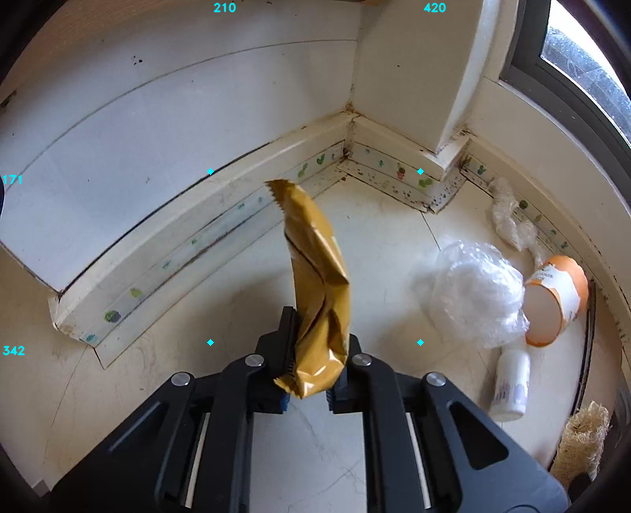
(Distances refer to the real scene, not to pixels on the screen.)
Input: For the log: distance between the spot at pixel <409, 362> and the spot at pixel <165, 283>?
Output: ~6.3 inches
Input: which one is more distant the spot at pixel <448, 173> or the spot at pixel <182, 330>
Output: The spot at pixel <448, 173>
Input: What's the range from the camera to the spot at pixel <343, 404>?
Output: ~2.6 inches
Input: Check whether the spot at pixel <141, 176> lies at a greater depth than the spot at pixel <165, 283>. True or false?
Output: False
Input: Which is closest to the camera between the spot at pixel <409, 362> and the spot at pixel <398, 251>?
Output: The spot at pixel <409, 362>
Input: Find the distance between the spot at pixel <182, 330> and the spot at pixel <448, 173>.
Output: ~10.8 inches
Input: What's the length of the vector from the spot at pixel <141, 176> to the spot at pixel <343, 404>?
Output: ~5.4 inches
